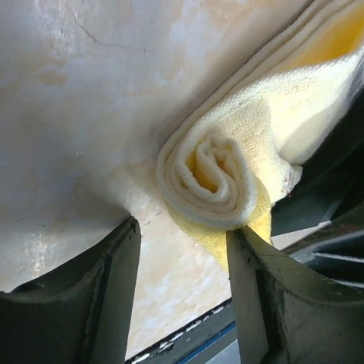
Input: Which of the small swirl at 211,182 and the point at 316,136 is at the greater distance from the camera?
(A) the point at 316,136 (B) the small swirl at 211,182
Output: (A)
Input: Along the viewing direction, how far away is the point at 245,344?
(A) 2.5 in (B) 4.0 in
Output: (B)
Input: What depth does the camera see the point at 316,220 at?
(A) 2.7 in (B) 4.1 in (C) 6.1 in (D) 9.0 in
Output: (D)
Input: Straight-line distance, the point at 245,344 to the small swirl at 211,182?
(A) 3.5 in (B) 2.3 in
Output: (B)
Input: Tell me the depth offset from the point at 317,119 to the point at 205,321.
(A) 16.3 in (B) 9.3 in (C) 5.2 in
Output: (C)
